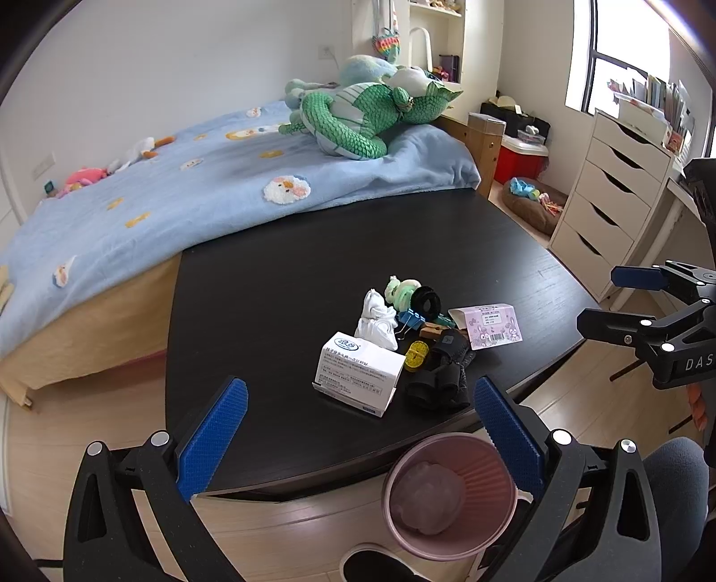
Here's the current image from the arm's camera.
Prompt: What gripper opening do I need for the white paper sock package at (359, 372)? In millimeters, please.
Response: Roughly 66 mm.

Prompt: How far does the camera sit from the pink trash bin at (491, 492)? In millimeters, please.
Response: Looks like 356 mm.

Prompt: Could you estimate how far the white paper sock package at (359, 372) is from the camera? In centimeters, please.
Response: 21.2 cm from the camera.

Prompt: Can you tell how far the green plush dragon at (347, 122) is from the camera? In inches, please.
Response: The depth is 18.8 in.

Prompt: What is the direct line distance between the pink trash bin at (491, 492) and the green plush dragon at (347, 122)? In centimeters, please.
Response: It comes to 75.4 cm.

